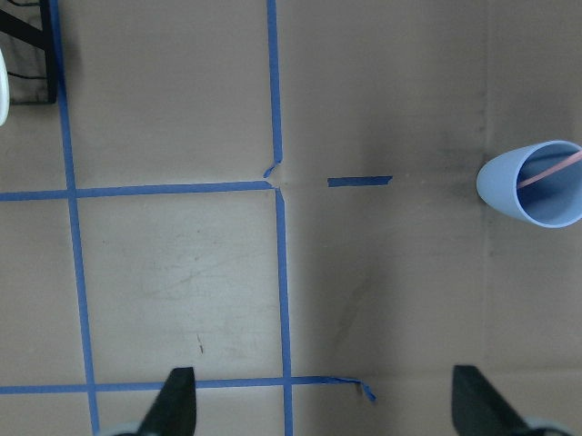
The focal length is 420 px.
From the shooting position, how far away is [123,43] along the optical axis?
464mm

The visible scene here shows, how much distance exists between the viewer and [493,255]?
1.613 ft

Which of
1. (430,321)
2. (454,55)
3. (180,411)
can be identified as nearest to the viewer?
(180,411)

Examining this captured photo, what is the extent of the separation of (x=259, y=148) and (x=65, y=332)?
0.32 metres

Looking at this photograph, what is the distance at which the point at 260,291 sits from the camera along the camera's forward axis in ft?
1.63

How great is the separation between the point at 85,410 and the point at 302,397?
267mm

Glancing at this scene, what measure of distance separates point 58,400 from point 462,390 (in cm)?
54.0

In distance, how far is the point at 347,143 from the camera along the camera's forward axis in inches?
18.77

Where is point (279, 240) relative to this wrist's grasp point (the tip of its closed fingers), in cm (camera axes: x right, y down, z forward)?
(-3.0, -3.2, 33.0)

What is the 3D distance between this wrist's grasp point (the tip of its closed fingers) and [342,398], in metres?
0.39

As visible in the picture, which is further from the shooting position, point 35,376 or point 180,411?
point 35,376

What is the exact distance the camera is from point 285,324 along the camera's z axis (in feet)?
1.65

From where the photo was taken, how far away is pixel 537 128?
0.47 m

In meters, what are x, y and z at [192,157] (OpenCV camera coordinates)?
(-0.117, -0.068, 0.479)

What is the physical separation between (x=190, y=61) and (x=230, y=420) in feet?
1.41

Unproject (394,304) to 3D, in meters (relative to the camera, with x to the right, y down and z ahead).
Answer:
(0.118, 0.104, 0.499)

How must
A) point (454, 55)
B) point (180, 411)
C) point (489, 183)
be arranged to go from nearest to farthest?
point (180, 411)
point (489, 183)
point (454, 55)

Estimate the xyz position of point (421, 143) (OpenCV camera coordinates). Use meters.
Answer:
(0.143, -0.084, 0.476)

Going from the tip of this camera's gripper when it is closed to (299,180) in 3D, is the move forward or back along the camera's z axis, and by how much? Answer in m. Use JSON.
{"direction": "forward", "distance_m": 0.321}

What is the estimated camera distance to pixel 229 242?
1.610 ft

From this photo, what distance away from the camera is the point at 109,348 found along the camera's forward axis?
0.51 metres

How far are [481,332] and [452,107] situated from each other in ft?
0.88

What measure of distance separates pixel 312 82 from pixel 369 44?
0.244 ft

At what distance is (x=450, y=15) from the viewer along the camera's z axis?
1.507ft

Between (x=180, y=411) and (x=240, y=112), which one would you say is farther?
(x=240, y=112)

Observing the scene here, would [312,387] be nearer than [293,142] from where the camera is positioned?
No

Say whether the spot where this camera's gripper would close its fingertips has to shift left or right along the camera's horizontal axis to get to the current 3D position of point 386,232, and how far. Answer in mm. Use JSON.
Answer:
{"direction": "right", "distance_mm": 94}
